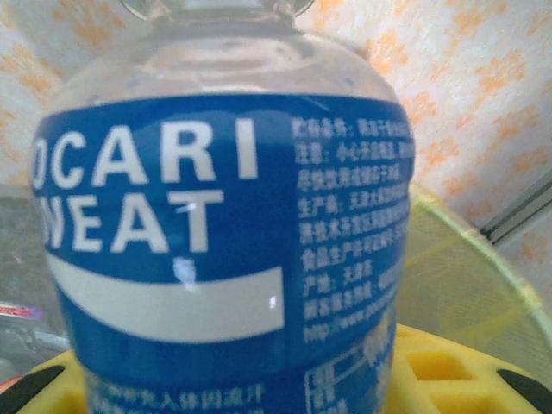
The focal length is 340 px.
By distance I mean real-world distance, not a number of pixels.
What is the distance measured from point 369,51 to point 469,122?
18.0 centimetres

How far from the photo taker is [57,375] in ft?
0.20

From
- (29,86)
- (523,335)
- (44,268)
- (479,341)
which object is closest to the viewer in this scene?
(523,335)

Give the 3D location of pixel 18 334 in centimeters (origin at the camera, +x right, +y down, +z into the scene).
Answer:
(-27.4, 13.7, 35.1)

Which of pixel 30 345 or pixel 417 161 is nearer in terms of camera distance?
pixel 30 345

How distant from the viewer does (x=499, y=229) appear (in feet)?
1.98

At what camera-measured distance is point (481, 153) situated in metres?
0.47

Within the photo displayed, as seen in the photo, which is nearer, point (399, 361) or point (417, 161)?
point (399, 361)

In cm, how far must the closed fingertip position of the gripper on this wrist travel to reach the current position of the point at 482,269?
18.3

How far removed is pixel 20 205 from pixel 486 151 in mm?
681

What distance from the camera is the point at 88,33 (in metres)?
0.32

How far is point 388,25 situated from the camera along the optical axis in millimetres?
325

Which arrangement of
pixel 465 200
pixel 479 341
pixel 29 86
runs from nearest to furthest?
pixel 479 341 → pixel 29 86 → pixel 465 200

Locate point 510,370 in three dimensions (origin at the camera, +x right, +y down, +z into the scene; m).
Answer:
(0.042, 0.030, 0.061)

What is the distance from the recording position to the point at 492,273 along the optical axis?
21.6cm

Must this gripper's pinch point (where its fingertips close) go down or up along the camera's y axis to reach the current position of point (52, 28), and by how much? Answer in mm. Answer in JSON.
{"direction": "up", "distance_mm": 200}

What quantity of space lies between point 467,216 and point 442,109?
0.916ft

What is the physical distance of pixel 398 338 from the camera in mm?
76

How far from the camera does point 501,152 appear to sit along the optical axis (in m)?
0.47

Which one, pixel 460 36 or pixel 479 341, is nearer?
pixel 479 341

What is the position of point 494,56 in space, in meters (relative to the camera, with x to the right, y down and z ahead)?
(0.229, -0.157, 0.355)

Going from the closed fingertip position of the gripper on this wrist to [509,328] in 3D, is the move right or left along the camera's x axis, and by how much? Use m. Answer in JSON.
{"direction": "right", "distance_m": 0.147}

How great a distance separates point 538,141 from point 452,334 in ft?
1.18

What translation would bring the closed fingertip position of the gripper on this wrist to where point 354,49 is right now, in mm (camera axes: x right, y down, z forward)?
(76, -193, 248)

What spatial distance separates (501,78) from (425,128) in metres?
0.10

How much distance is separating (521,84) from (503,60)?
0.05m

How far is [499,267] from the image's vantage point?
0.21 metres
